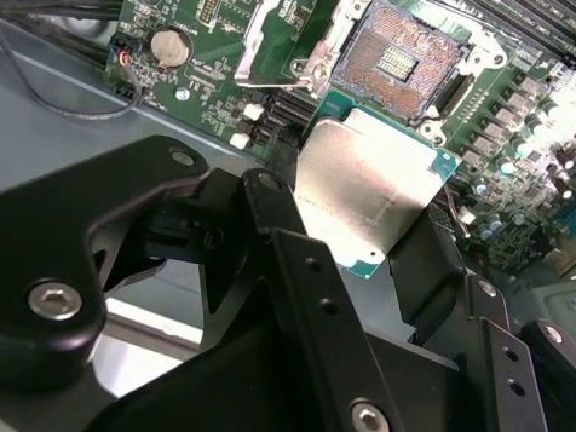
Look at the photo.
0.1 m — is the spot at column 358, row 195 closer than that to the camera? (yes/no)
No.

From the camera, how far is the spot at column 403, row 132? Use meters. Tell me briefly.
The spot at column 403, row 132 sits about 0.145 m away.

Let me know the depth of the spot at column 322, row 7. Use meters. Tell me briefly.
About 0.246 m.

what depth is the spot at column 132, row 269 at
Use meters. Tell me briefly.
Depth: 0.107 m.

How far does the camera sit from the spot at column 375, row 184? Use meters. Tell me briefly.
0.150 m from the camera.

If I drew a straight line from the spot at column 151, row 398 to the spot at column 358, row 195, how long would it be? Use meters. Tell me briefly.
Roughly 0.101 m in a straight line.

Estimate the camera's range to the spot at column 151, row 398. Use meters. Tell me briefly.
Around 0.064 m.

